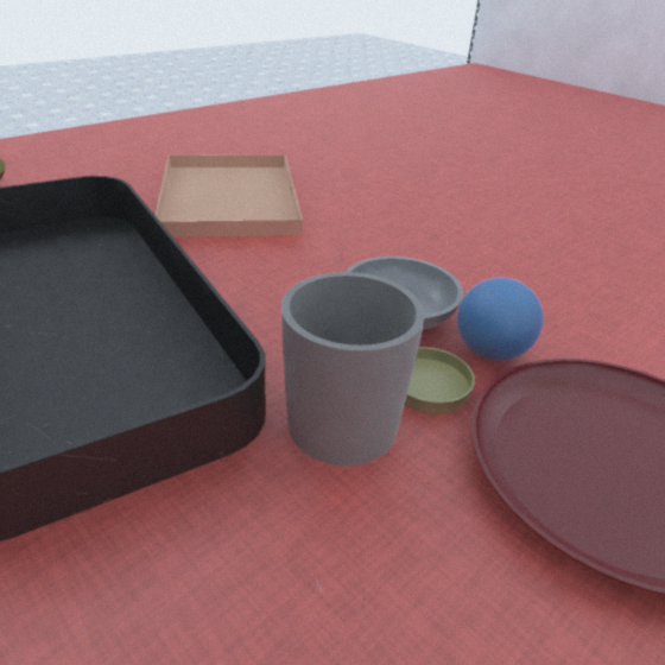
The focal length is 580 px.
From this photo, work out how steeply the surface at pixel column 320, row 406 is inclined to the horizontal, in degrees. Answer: 87 deg
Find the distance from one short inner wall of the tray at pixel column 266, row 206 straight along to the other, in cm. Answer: 18 cm
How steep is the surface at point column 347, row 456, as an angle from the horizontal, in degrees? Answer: 86 deg
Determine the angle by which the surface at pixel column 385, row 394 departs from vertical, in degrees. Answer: 3 deg
